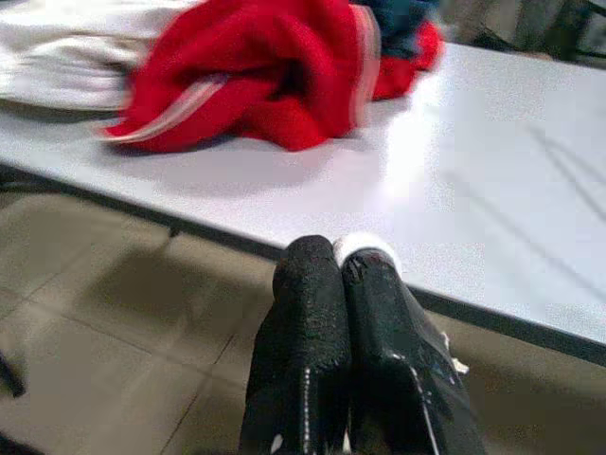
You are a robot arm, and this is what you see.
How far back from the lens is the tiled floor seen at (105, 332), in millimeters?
Depth: 943 mm.
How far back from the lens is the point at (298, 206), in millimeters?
266 mm from the camera.
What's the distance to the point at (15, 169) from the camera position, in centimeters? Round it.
About 28 cm from the camera.
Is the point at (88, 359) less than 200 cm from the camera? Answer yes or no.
Yes.
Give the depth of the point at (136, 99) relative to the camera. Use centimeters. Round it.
I'd say 28 cm.
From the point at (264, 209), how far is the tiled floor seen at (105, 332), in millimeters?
Looks like 869 mm.
